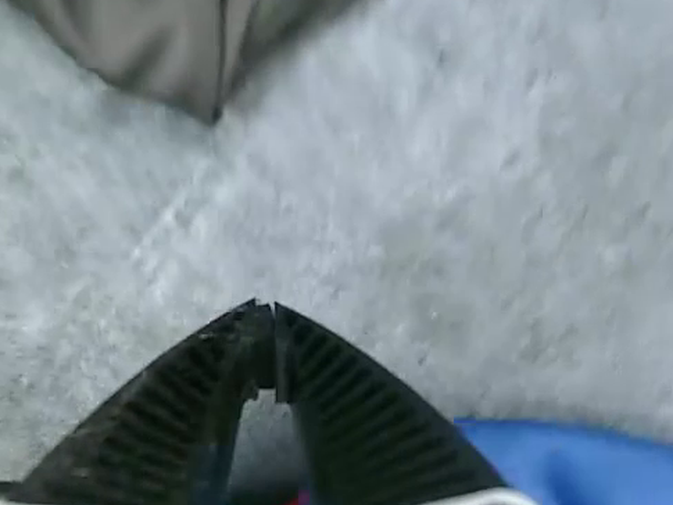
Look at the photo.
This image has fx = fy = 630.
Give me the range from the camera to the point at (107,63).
5.5 inches.
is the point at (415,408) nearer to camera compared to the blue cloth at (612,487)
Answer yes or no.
Yes.
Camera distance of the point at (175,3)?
5.5 inches.
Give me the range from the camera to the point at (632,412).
9.1 inches.
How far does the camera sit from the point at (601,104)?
7.2 inches.
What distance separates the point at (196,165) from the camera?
6.5 inches.
